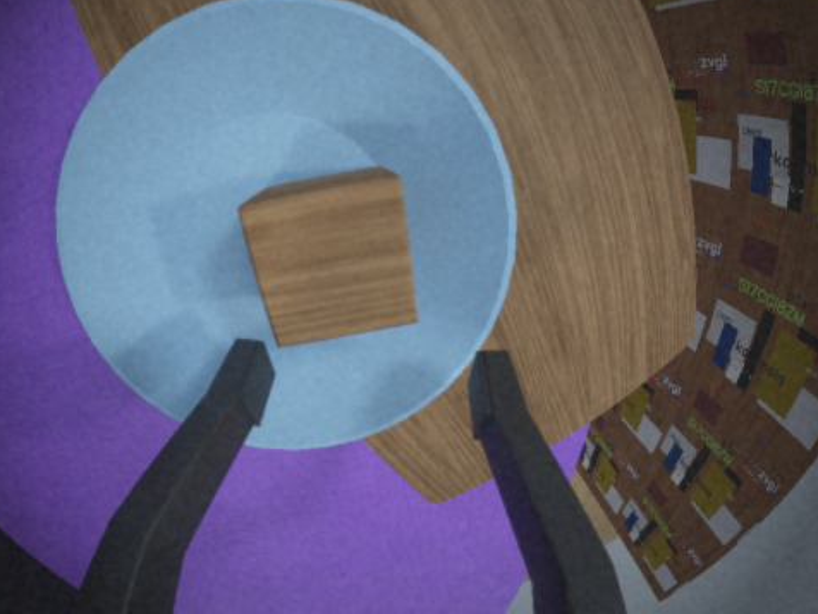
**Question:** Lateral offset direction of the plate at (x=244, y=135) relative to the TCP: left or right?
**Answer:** Left

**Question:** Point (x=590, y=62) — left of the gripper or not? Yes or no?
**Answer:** No

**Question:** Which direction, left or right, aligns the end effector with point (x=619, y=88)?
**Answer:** Right

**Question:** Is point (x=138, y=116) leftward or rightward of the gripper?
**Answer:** Left

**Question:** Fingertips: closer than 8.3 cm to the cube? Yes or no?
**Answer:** Yes

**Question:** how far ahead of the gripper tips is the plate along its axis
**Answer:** 4.3 cm

